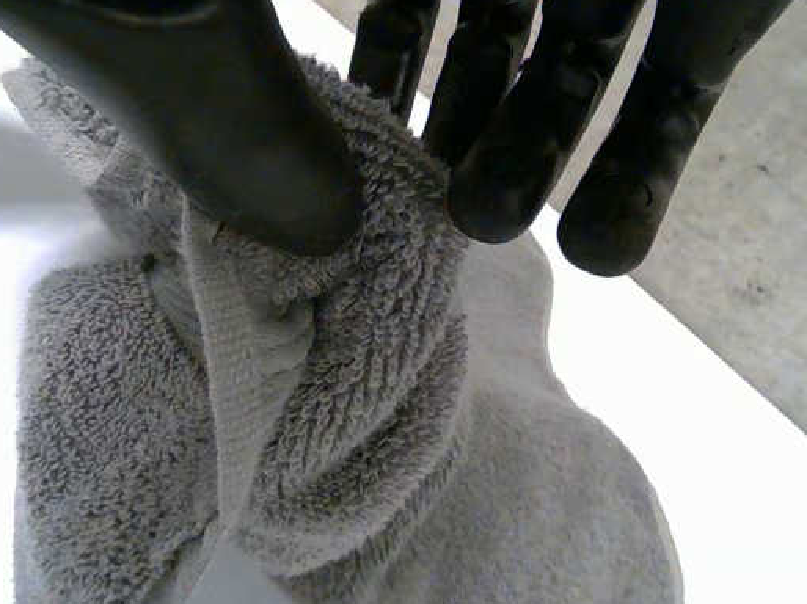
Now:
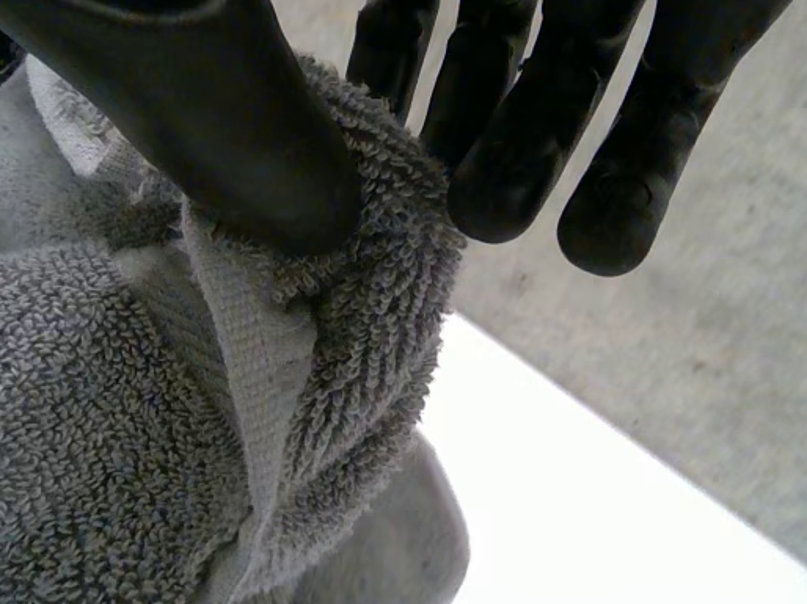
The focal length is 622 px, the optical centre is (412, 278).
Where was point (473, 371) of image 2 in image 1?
[693, 385]
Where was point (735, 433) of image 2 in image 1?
out of view
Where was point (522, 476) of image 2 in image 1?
[751, 517]
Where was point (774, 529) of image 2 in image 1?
out of view
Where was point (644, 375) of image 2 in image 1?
out of view
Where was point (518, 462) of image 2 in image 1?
[746, 500]
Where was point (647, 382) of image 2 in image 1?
out of view
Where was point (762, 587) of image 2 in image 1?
out of view
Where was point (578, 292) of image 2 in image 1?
out of view
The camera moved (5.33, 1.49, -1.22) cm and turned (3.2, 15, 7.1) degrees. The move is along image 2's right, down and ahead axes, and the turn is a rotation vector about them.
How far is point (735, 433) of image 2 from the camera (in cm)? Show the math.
In image 1: out of view, so can't triangulate
Estimated depth ≈ 62.9 cm
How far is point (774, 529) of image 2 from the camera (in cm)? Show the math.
In image 1: out of view, so can't triangulate
Estimated depth ≈ 62.6 cm
